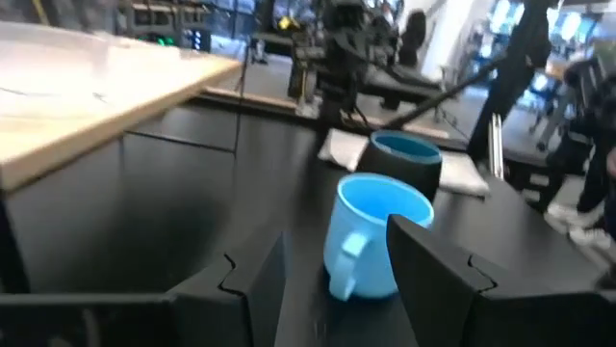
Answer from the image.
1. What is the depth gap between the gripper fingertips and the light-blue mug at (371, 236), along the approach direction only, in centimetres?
About 12.3 cm, forward only.
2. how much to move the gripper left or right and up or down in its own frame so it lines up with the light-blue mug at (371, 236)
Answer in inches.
Move the gripper 1.5 in right and 3.0 in down.
